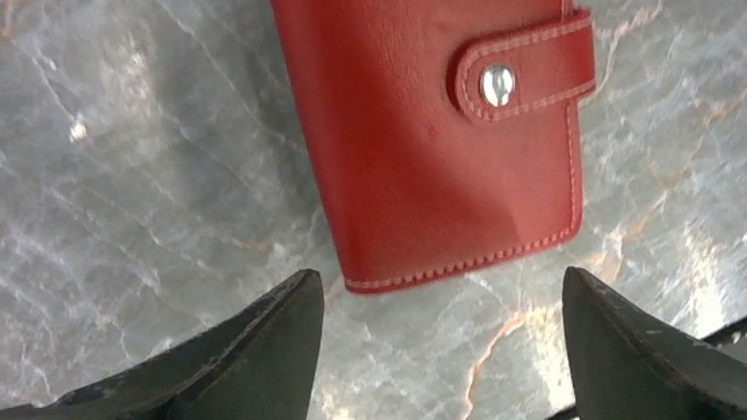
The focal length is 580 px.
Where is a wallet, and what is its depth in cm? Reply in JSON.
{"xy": [436, 34], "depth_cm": 13.8}
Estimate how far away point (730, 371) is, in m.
0.084
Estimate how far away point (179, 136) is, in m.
0.148
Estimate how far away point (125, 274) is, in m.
0.157
